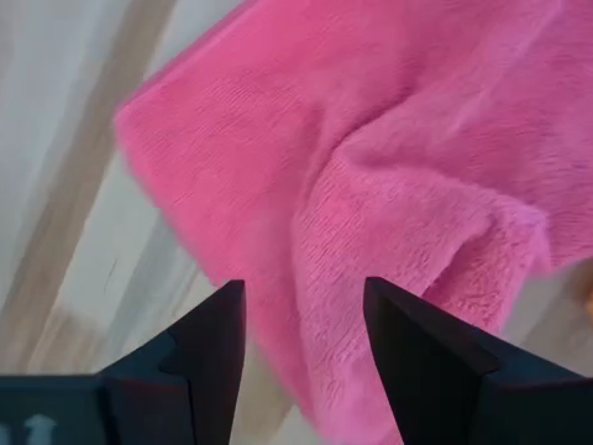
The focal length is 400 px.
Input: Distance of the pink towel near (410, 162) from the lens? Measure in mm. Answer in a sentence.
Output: The camera is separated from the pink towel near (410, 162) by 217 millimetres.
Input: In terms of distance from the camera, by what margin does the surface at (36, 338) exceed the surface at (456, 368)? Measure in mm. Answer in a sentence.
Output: The range offset of the surface at (36, 338) beyond the surface at (456, 368) is 206 millimetres.
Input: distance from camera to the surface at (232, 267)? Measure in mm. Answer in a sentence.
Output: In camera coordinates, the surface at (232, 267) has a depth of 238 millimetres.
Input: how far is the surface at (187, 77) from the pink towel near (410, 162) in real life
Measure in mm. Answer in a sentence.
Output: The segment joining the pink towel near (410, 162) and the surface at (187, 77) has a length of 134 millimetres.
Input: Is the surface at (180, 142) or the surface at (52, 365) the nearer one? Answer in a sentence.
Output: Comparing the surface at (180, 142) and the surface at (52, 365), the smaller distance from the camera belongs to the surface at (180, 142).
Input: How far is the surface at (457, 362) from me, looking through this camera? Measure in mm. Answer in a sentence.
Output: The range from the camera to the surface at (457, 362) is 64 millimetres.
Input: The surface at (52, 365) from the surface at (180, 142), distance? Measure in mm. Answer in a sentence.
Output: As the crow flies, the surface at (52, 365) to the surface at (180, 142) is 189 millimetres.
